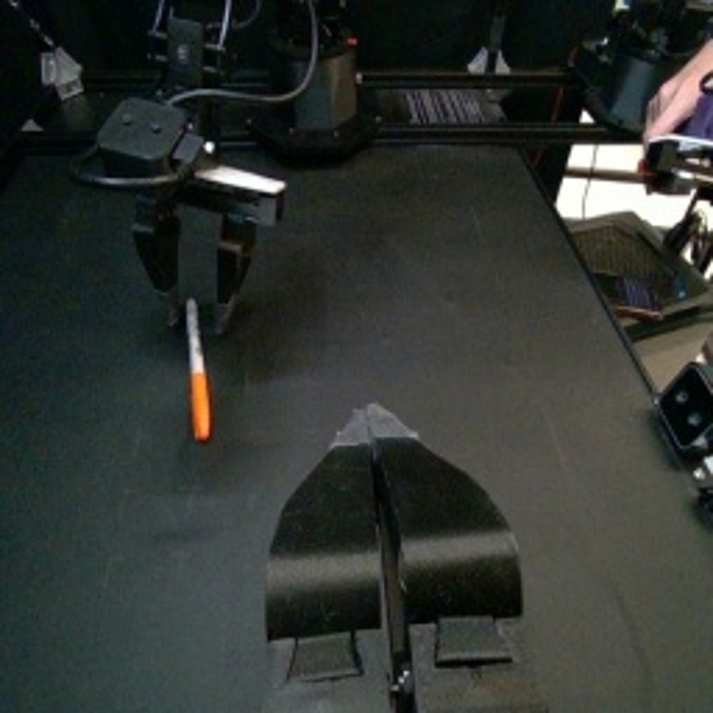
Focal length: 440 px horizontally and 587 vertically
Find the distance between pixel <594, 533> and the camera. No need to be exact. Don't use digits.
thirty-four centimetres
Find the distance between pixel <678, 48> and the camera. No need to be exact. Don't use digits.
sixty-six centimetres
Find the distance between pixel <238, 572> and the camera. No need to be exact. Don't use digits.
thirty-one centimetres
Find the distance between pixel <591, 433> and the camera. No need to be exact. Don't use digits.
thirty-nine centimetres
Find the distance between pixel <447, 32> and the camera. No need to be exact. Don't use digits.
seventy-seven centimetres
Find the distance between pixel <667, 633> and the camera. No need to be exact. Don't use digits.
thirty centimetres
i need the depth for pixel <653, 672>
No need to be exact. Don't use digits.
twenty-nine centimetres
